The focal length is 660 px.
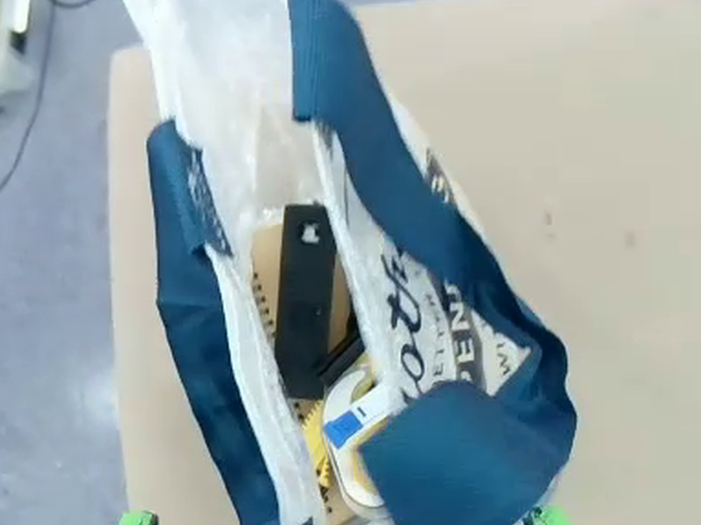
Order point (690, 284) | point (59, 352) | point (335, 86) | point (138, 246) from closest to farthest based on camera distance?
point (335, 86)
point (690, 284)
point (138, 246)
point (59, 352)

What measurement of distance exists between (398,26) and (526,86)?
103mm

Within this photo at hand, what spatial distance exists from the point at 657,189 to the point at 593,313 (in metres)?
0.100

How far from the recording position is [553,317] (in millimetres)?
431

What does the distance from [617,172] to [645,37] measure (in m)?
0.110

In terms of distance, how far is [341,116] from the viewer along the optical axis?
17.3 centimetres

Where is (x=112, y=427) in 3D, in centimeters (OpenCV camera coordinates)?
(-52.8, 35.7, 137.0)

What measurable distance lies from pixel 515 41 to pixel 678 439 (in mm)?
305

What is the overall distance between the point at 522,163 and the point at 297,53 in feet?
1.016

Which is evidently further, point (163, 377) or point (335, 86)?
point (163, 377)

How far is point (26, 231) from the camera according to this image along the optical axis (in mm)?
1478

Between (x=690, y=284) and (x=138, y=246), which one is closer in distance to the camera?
(x=690, y=284)

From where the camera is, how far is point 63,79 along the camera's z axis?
1514 millimetres

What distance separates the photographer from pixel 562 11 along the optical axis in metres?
0.451

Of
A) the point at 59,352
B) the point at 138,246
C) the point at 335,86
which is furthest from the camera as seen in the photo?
the point at 59,352

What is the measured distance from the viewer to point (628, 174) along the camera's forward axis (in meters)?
0.433

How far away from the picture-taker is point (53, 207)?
147.1cm

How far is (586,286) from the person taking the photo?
430 millimetres

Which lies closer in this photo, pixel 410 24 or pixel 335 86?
pixel 335 86

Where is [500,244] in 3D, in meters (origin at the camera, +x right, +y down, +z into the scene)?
(0.101, -0.013, 0.441)

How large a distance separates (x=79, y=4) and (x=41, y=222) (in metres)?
0.577

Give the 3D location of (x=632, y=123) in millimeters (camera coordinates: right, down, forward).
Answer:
(199, -102, 436)

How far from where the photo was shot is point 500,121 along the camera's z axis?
17.71 inches
